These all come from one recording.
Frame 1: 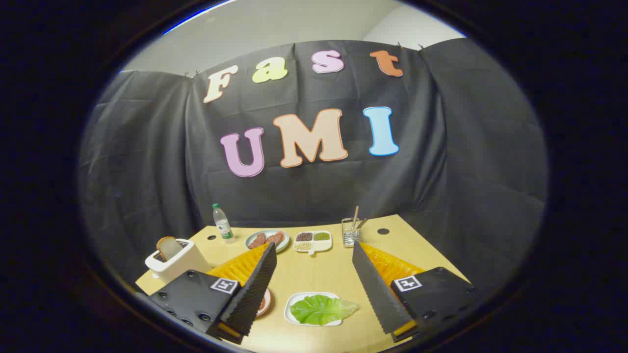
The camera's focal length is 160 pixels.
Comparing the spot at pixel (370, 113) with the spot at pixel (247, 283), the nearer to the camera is the spot at pixel (247, 283).
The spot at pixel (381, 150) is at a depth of 0.78 m.
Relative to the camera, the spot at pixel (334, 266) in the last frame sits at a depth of 0.49 m.
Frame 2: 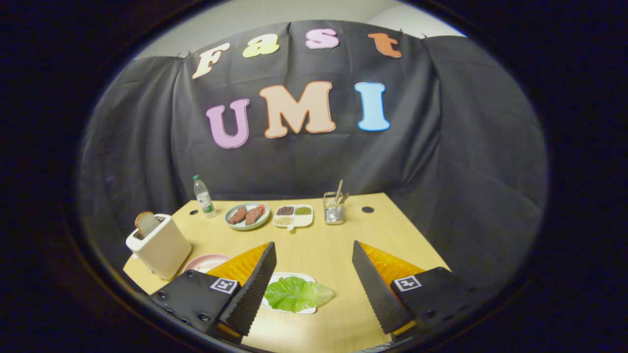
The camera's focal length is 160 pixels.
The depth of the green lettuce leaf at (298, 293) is 0.27 m.
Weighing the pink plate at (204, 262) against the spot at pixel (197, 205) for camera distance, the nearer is the pink plate at (204, 262).
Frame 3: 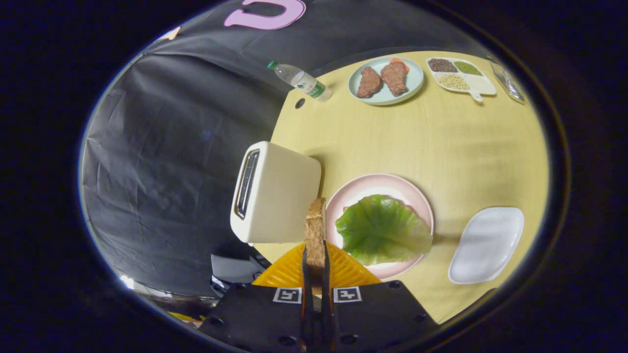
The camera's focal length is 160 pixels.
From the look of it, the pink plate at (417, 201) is 0.21 m from the camera.
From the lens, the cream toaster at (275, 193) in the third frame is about 0.29 m away.
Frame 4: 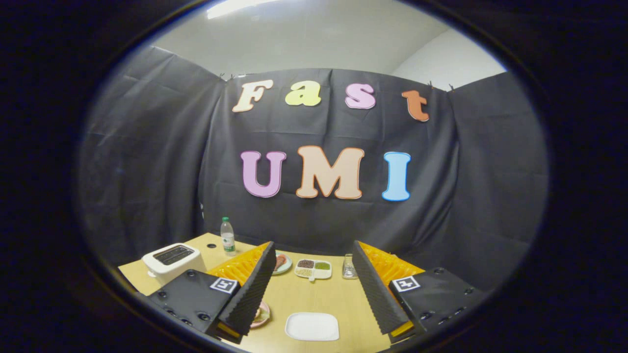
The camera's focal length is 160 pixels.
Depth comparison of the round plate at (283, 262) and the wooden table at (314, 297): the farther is the round plate.
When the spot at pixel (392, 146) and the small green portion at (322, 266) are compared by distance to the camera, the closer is the small green portion at (322, 266).
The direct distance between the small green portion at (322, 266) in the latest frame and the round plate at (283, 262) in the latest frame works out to 0.18 m.
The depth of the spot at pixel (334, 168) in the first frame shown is 0.83 m.
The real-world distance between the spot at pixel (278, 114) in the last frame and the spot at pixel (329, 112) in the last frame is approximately 0.33 m.
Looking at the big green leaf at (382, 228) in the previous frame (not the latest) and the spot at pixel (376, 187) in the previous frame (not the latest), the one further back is the spot at pixel (376, 187) in the previous frame (not the latest).
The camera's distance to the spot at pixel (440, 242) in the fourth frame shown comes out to 0.72 m.
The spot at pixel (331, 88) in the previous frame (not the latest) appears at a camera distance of 0.46 m.
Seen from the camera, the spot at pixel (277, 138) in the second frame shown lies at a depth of 0.77 m.
